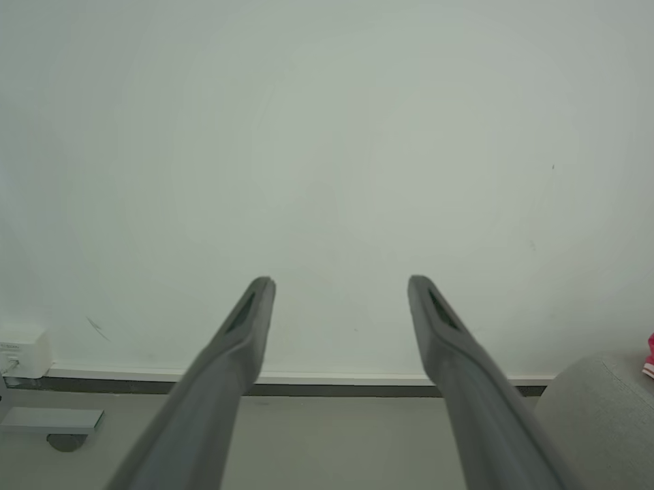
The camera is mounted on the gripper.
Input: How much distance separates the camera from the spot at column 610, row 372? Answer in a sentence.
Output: In camera coordinates, the spot at column 610, row 372 has a depth of 500 millimetres.
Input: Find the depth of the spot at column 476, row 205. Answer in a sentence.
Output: Seen from the camera, the spot at column 476, row 205 lies at a depth of 653 millimetres.
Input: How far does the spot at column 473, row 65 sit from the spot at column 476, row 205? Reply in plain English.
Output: Straight-line distance, the spot at column 476, row 205 to the spot at column 473, row 65: 250 millimetres.
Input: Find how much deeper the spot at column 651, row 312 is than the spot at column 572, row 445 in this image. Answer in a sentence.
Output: How much farther the spot at column 651, row 312 is than the spot at column 572, row 445 from the camera: 302 millimetres.
